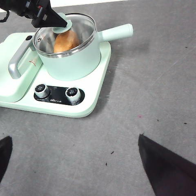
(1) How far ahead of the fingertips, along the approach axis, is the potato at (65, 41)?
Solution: About 34.8 centimetres.
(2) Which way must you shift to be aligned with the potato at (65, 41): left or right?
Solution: Left.
